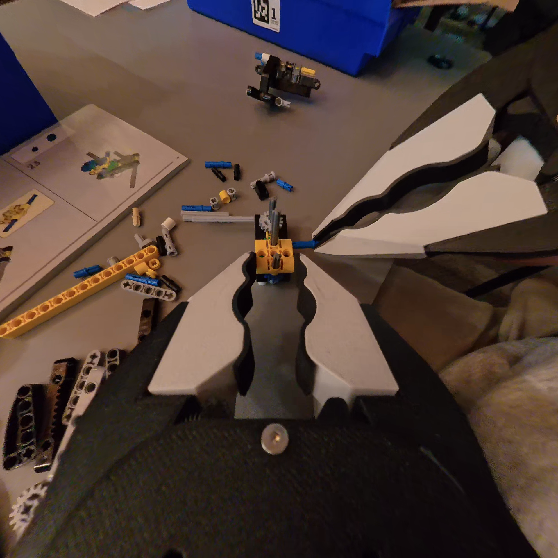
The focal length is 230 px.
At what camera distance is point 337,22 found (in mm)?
256

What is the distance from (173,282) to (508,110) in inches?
7.80

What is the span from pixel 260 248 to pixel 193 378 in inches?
3.81

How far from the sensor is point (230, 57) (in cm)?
29.1

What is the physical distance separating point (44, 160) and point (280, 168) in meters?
0.205

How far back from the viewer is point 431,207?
11.0 centimetres

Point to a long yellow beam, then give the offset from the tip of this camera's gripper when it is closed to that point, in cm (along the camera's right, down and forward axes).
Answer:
(78, 289), offset (-13.4, 2.2, 0.3)

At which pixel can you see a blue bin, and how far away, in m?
(317, 33), 0.274 m

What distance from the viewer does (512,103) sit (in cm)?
10.0

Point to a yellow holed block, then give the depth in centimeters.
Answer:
(273,252), 15.1 centimeters

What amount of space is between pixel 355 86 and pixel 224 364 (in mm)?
354

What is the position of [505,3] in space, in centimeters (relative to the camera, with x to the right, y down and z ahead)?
(22.3, -27.0, 23.0)

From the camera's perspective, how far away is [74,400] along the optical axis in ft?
0.445

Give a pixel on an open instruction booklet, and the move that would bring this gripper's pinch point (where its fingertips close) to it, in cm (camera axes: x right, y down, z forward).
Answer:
[90,187], offset (-15.7, -6.2, 4.2)

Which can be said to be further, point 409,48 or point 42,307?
point 409,48

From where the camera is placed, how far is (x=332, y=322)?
0.085m

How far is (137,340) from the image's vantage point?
0.502ft

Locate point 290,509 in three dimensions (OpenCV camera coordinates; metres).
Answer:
(0.002, 0.040, 0.041)

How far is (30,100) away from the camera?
20.0 centimetres

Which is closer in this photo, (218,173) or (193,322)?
(193,322)

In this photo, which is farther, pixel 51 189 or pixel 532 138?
pixel 51 189

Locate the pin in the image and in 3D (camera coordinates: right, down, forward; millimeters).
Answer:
(303, 244), at (17, -24, 160)
